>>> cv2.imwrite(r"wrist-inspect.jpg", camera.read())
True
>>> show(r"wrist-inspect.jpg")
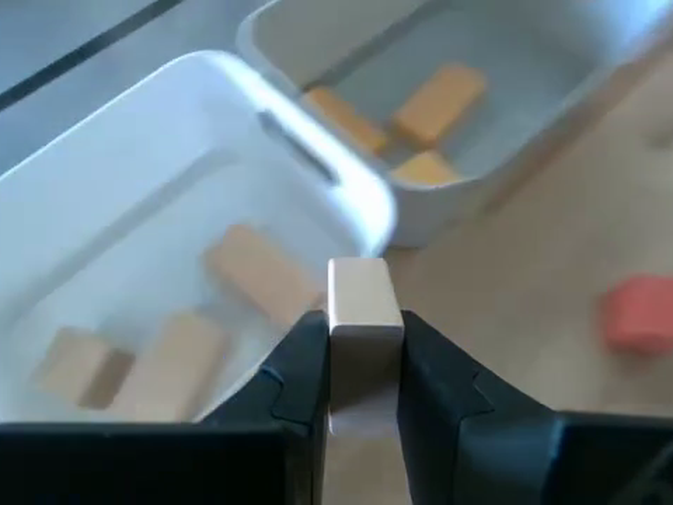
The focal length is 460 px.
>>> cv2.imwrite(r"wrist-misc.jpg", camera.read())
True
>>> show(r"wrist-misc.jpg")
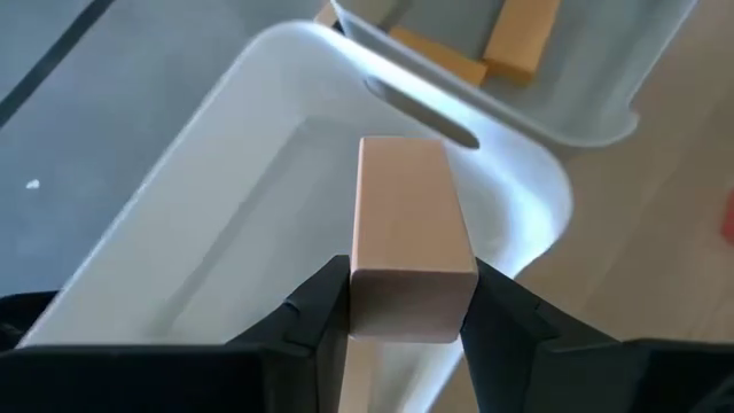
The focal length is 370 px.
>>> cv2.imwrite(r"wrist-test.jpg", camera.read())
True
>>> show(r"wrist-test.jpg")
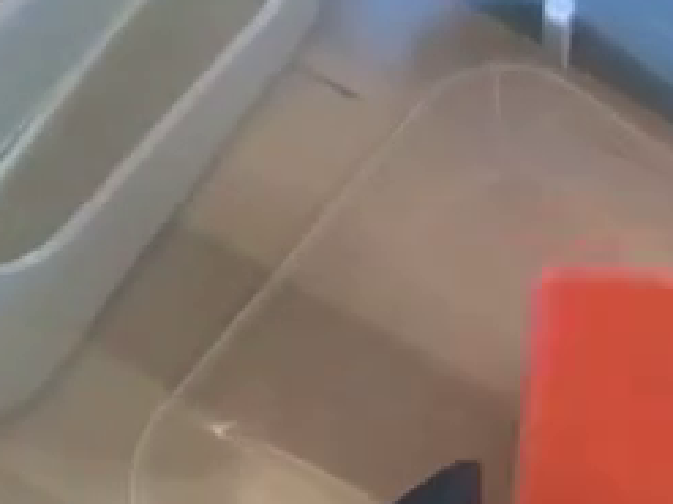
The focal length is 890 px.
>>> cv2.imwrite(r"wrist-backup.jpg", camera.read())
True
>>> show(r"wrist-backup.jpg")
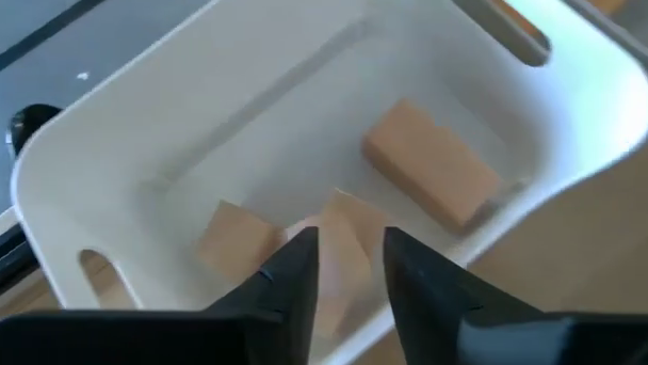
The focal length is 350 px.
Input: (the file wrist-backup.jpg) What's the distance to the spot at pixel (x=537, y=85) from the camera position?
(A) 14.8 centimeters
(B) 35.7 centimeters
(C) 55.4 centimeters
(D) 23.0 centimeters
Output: (A) 14.8 centimeters
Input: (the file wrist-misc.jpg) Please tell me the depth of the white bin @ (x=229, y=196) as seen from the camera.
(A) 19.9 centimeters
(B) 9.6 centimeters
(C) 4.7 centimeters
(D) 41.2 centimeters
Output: (A) 19.9 centimeters
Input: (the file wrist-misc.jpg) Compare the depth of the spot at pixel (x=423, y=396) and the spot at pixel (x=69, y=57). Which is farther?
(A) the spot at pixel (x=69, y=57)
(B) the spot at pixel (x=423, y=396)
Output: (A) the spot at pixel (x=69, y=57)
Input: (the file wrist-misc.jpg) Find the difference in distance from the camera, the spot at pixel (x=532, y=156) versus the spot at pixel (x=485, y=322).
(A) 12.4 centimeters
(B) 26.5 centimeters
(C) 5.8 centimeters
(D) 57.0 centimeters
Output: (C) 5.8 centimeters
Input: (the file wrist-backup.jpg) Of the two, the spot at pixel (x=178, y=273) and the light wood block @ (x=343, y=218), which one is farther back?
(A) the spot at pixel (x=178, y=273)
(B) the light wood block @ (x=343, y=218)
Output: (A) the spot at pixel (x=178, y=273)
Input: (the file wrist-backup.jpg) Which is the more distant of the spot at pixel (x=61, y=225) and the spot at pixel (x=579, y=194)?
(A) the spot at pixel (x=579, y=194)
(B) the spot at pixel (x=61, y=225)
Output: (A) the spot at pixel (x=579, y=194)
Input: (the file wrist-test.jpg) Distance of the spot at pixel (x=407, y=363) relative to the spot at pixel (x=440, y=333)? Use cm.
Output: 0.8 centimeters
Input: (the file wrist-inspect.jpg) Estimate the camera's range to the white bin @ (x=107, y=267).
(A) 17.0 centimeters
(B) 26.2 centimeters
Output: (B) 26.2 centimeters
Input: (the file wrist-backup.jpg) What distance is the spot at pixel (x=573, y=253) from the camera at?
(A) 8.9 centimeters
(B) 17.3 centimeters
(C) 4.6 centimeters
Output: (B) 17.3 centimeters
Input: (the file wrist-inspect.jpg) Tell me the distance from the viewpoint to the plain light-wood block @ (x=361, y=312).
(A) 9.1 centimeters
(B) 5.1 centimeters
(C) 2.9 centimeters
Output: (A) 9.1 centimeters
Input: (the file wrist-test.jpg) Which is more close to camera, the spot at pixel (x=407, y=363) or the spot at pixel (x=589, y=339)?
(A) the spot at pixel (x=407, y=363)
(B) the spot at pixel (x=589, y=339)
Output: (B) the spot at pixel (x=589, y=339)
